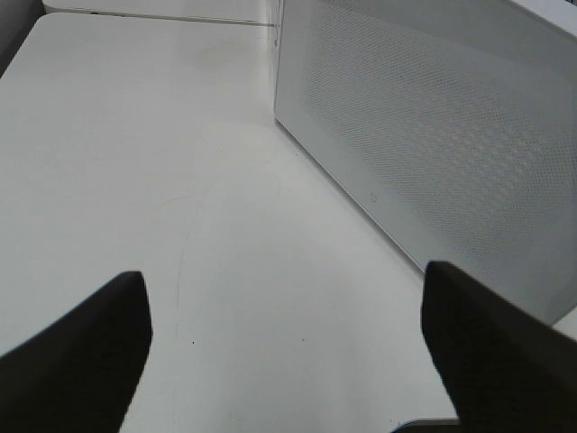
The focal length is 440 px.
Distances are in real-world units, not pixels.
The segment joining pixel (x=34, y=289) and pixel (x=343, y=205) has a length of 0.293 meters.
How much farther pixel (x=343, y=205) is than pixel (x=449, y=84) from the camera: 0.164 meters.
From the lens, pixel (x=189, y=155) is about 0.498 meters away.
